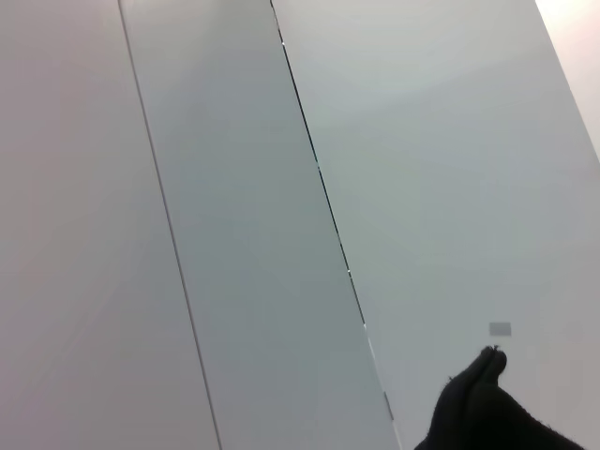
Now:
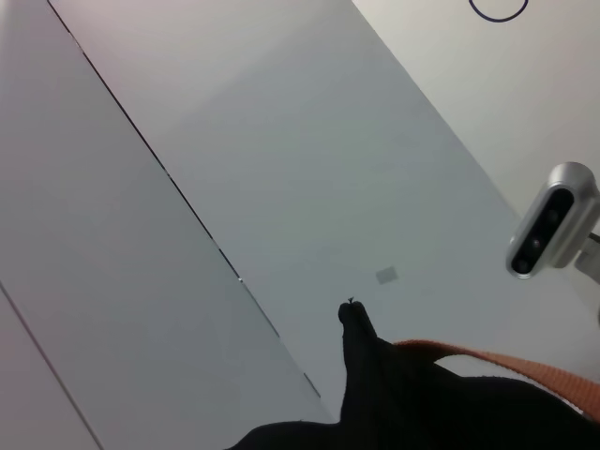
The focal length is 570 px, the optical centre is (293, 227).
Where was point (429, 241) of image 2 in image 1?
[557, 312]
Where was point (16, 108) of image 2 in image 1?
[217, 66]
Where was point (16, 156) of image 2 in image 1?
[207, 109]
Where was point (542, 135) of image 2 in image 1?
out of view
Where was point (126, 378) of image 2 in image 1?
[241, 336]
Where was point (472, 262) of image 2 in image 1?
[595, 347]
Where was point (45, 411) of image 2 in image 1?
[175, 340]
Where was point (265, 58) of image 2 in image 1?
[449, 84]
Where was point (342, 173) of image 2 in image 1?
[488, 217]
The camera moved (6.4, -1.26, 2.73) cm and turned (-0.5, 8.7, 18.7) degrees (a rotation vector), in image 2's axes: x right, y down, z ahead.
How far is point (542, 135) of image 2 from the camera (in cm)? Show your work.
Match in image 1: out of view, so can't triangulate
Estimated depth ≈ 81.2 cm
